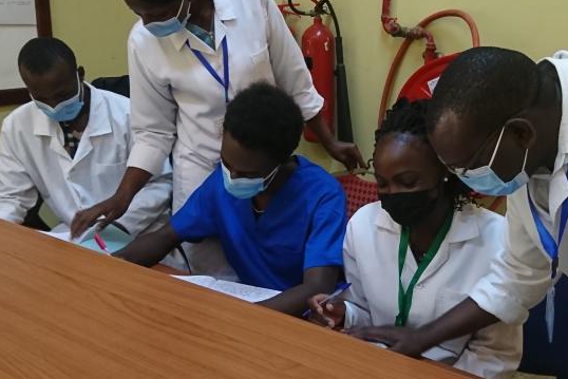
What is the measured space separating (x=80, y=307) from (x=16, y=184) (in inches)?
47.2

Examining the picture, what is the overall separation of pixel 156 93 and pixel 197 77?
16cm

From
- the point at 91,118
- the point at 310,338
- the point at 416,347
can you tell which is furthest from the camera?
the point at 91,118

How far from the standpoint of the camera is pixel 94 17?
282cm

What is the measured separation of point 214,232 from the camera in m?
1.57

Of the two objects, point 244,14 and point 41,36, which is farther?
point 41,36

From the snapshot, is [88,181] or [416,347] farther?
[88,181]

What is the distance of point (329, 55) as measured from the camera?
247cm

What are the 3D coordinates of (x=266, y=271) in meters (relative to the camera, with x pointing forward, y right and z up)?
(1.50, -0.04, -0.22)

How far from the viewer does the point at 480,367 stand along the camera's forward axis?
1.14 meters

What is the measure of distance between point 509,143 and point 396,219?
0.46 metres

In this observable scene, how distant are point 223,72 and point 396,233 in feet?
2.29

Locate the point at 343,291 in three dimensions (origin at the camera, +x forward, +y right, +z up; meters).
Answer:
(1.36, 0.14, -0.25)

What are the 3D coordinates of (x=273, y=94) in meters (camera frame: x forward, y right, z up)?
(1.44, -0.02, 0.24)

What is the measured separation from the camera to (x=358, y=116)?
257 cm

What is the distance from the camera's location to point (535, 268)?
3.31ft

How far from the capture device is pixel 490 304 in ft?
3.46

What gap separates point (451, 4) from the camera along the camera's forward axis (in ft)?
7.12

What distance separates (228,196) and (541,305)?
0.82m

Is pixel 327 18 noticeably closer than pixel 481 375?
No

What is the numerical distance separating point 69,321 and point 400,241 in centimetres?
70

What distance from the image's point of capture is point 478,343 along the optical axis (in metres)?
1.16

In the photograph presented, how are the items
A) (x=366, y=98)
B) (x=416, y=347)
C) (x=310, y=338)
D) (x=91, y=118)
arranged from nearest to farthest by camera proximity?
(x=310, y=338) < (x=416, y=347) < (x=91, y=118) < (x=366, y=98)
